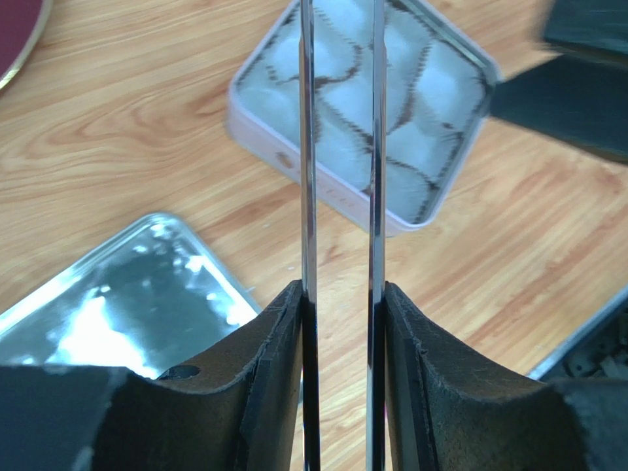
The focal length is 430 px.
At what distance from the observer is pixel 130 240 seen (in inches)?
12.68

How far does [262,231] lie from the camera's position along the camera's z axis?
0.352 metres

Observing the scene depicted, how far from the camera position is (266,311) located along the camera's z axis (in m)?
0.113

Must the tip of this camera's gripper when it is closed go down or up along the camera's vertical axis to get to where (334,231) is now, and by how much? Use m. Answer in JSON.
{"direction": "up", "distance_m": 0.024}

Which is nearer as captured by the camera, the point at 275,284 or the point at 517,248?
the point at 275,284

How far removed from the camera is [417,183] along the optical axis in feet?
1.201

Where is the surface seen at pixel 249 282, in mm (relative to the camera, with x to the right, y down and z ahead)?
(-51, 38, 345)

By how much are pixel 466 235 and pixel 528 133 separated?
5.70 inches

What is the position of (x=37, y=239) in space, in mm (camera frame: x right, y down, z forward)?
(-192, 3, 309)

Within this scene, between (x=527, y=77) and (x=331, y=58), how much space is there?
7.96 inches

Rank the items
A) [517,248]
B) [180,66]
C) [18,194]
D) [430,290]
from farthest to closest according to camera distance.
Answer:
[517,248], [430,290], [180,66], [18,194]

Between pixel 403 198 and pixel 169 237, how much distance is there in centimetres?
19.2

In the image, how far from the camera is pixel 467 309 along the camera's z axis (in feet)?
1.300

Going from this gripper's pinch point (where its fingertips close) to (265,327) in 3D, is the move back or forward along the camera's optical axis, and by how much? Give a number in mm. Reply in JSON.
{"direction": "back", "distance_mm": 48}

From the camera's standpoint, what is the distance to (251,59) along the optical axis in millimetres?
310

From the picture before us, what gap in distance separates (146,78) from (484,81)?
294 millimetres

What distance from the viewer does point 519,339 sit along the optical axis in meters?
0.408

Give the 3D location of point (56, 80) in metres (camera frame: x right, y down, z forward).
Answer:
(-0.188, -0.114, 0.325)

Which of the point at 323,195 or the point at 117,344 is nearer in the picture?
the point at 117,344

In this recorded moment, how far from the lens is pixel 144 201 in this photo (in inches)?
13.05

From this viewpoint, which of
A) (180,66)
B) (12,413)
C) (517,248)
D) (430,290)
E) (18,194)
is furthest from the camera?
(517,248)

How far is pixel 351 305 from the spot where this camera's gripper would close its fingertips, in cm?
22.1

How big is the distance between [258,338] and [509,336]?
0.382 meters

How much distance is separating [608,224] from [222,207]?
426 millimetres

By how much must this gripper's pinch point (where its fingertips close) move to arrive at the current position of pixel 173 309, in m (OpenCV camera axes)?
(-0.115, 0.035, 0.177)

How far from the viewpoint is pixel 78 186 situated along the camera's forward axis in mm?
321

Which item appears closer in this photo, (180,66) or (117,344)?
(117,344)
